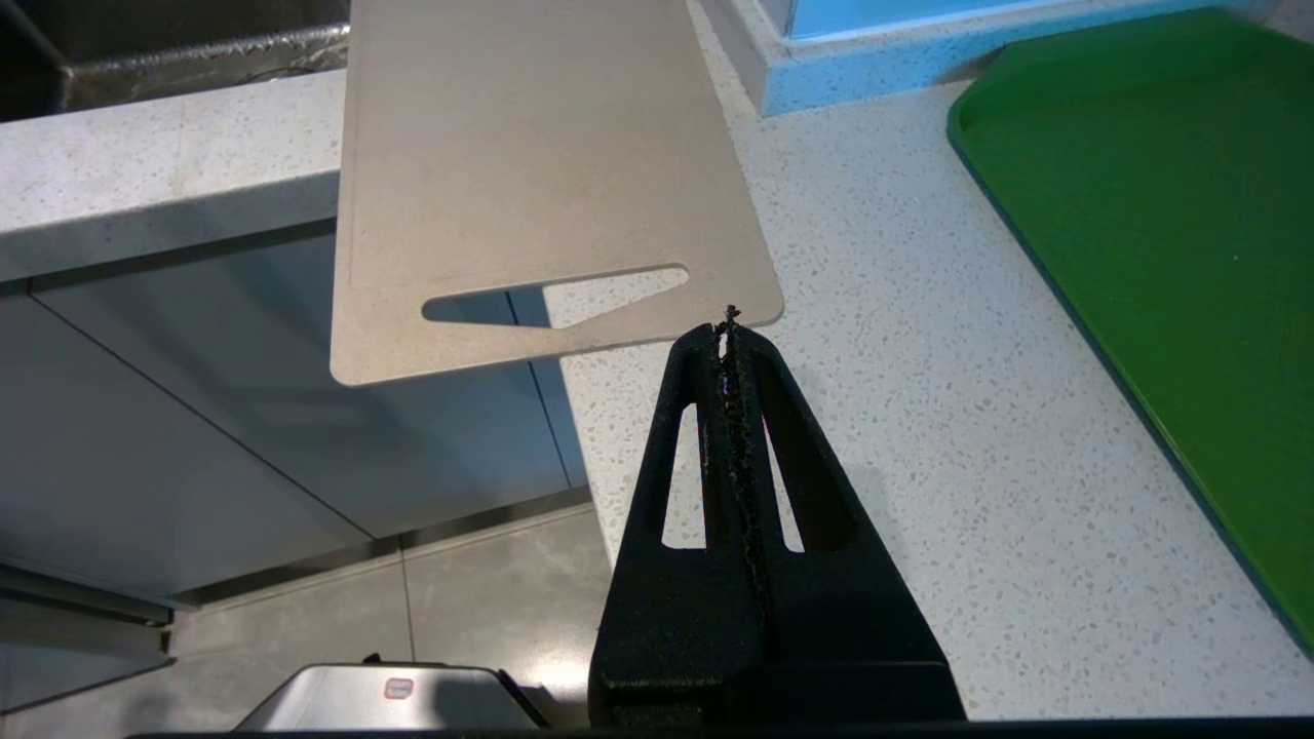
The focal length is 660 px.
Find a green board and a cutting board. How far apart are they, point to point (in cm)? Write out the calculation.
Green board: pixel (1160, 226), depth: about 41.5 cm
Cutting board: pixel (534, 174), depth: about 41.9 cm
Difference in the image plane: about 39.8 cm
Depth difference = 41.9 - 41.5 = 0.4 cm
Straight-line distance = sqrt(difference in the image plane^2 + depth difference^2) = sqrt(39.8^2 + 0.4^2) = 39.8 cm
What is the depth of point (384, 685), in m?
0.80
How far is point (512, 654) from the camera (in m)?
1.06
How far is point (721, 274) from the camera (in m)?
0.39
